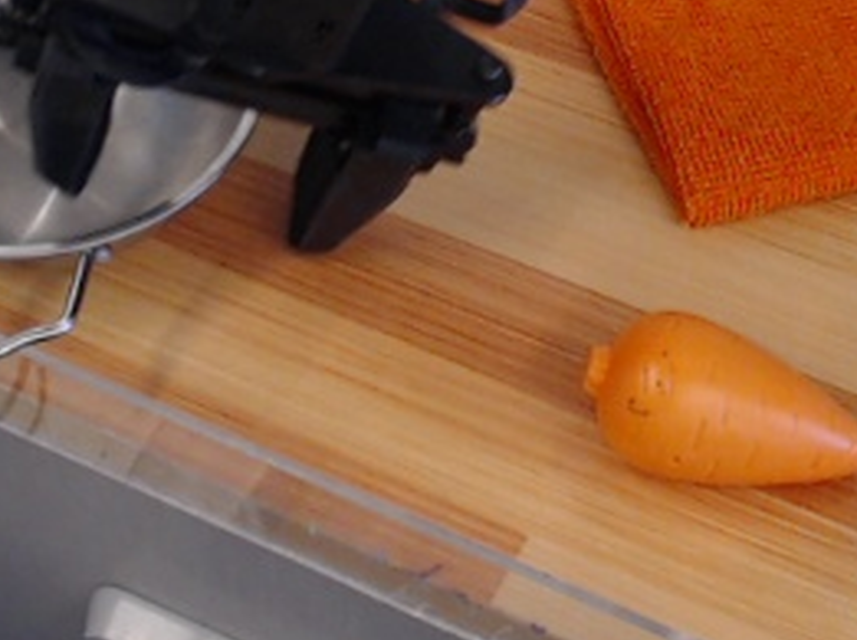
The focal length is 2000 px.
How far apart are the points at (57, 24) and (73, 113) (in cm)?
2.0
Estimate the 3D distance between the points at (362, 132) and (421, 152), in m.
0.013
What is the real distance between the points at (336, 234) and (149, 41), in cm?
6.4
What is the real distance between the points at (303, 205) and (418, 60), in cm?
6.2
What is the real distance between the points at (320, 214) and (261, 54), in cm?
5.5
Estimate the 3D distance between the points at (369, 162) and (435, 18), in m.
0.033
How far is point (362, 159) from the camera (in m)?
0.410
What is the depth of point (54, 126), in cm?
40.7
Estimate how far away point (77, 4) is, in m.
0.392
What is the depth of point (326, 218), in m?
0.431
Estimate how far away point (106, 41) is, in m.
0.394
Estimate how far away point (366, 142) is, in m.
0.409
